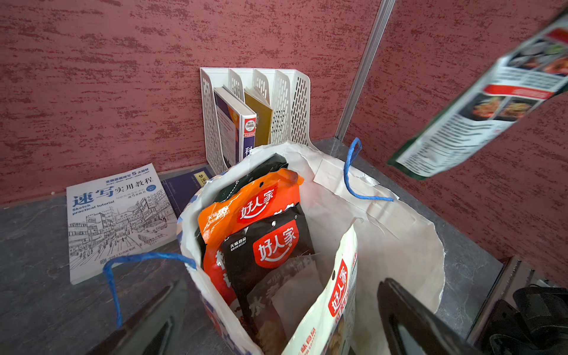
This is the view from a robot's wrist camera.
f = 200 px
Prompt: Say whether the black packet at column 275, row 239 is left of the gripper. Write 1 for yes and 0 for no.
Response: 1

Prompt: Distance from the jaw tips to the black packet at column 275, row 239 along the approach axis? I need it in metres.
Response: about 0.181 metres

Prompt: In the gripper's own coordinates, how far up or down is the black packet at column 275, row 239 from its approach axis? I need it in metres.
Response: down 0.143 metres

